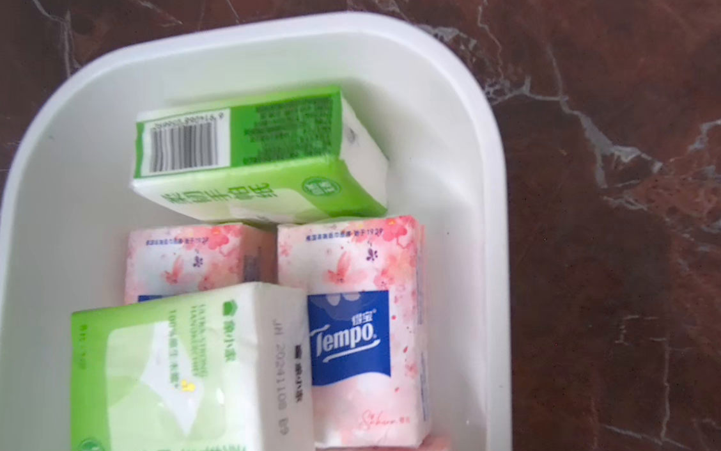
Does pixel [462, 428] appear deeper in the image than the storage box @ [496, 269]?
Yes
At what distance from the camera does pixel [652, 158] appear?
0.15m
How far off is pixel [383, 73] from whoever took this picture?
0.14m
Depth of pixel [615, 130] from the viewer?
0.16m
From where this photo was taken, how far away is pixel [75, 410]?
0.15m
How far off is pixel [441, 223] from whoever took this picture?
0.17m
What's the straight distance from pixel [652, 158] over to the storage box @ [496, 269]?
0.10m
